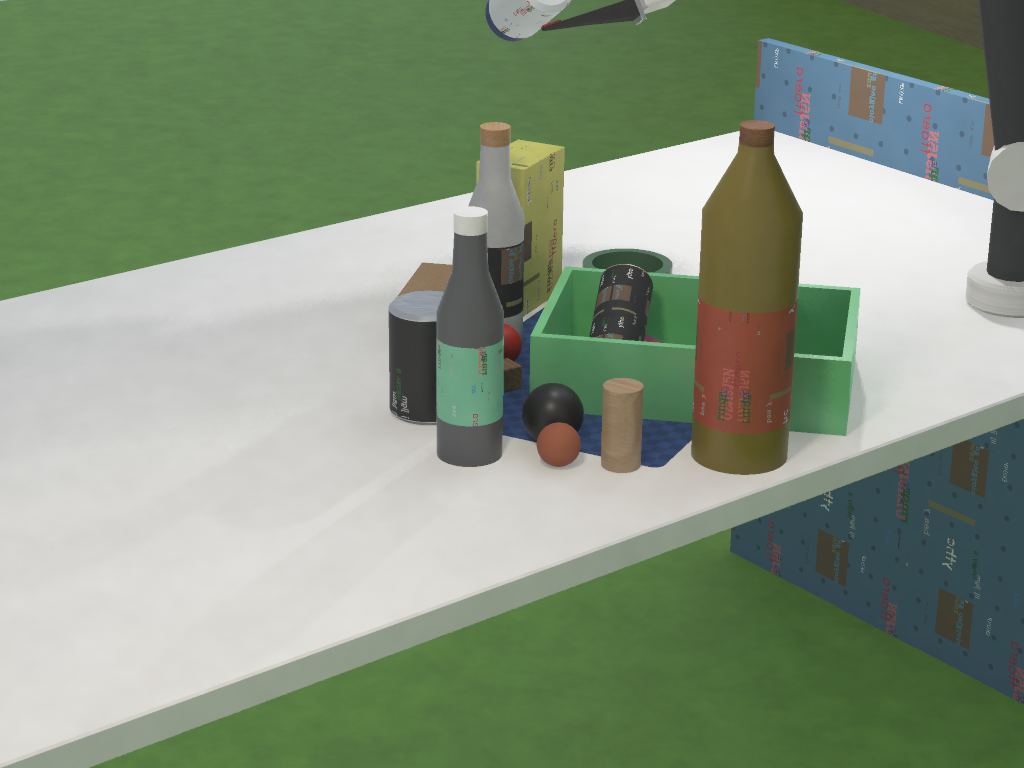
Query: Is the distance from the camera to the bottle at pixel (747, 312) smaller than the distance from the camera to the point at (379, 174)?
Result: yes
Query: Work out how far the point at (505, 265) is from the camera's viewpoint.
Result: ~2.2 metres
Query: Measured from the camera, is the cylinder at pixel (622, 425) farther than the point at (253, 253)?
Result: no
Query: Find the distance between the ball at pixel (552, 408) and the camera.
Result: ~2.0 metres
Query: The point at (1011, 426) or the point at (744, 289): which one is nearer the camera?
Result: the point at (744, 289)
